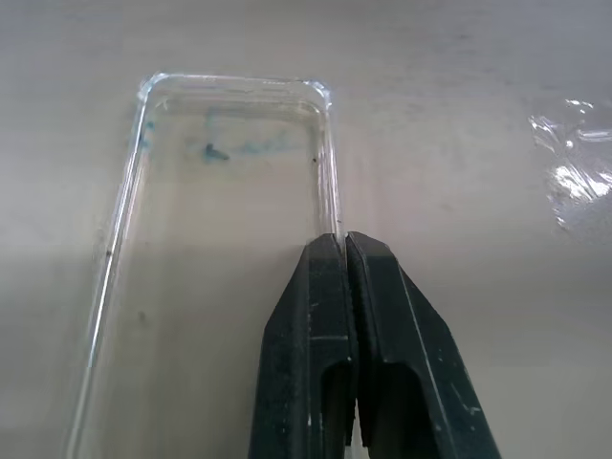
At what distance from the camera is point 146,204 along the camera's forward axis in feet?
0.34

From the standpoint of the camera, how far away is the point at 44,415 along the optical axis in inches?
3.18

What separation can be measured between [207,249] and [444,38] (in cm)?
12.1

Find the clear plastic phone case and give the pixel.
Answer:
[221,191]

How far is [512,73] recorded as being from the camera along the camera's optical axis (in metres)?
0.14

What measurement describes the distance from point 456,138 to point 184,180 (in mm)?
89

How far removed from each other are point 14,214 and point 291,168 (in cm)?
7.5

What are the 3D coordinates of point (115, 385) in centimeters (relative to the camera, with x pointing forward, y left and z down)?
(8.5, 4.4, 3.5)

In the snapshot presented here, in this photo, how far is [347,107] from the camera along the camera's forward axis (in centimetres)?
12.5

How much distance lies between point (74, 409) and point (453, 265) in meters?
0.10

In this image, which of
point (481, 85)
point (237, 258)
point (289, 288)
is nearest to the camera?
point (289, 288)

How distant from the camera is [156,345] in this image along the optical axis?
89 millimetres

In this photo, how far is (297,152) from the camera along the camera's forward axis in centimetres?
11.6

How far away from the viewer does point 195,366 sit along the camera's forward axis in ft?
0.29

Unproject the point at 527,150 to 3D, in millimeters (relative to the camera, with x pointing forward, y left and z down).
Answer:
(128, -76, -28)

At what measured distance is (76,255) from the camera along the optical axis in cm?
9.6

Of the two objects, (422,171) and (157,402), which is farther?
(422,171)

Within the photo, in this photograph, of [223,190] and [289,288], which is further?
[223,190]
